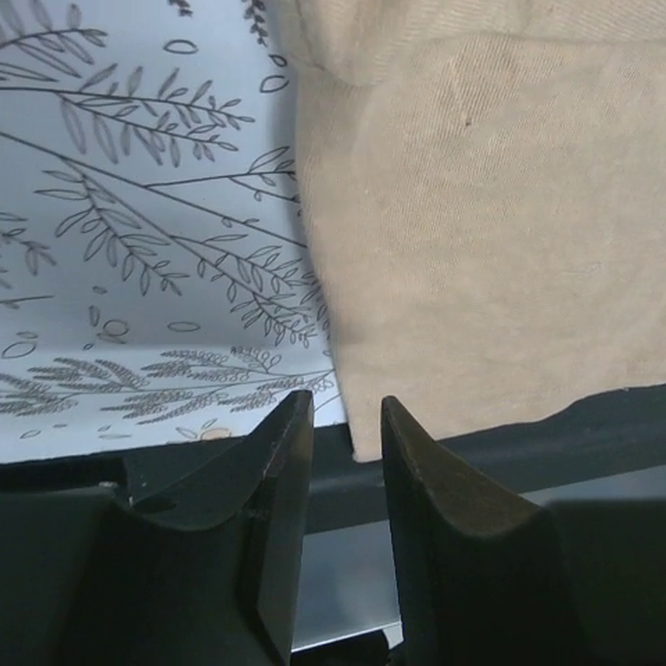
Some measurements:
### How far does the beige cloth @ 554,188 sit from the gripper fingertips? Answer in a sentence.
The separation between the fingertips and the beige cloth @ 554,188 measures 7.9 cm.

